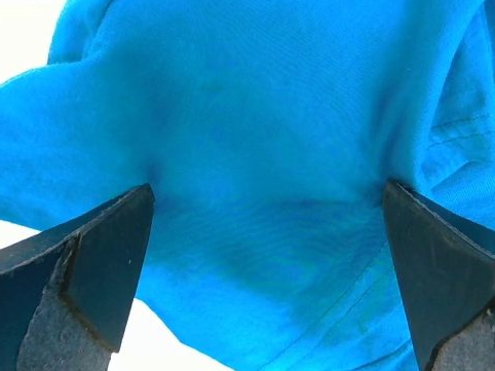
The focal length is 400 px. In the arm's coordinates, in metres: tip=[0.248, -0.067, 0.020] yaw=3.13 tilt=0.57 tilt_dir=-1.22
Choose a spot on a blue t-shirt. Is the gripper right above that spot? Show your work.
Blue t-shirt: pixel (275, 70)
Going straight down, the gripper lands at: (269, 187)
Offset right in the image ~ 0.003 m
Offset up in the image ~ 0.045 m
Image right, in the arm's axes = (cos(yaw), sin(yaw)) = (cos(3.13), sin(3.13)) = (-1.000, 0.012)
Image up, in the arm's axes = (-sin(yaw), cos(yaw)) = (-0.012, -1.000)
Move = offset right * image right + offset up * image up = 0.003 * (-1.000, 0.012) + 0.045 * (-0.012, -1.000) = (-0.004, -0.045) m
Target = tip + move = (0.248, -0.067) + (-0.004, -0.045) = (0.244, -0.112) m
Length of the move = sqrt((-0.004)**2 + (-0.045)**2) = 0.045 m
Lined up (within 0.02 m)? 0.045 >= 0.02, so no
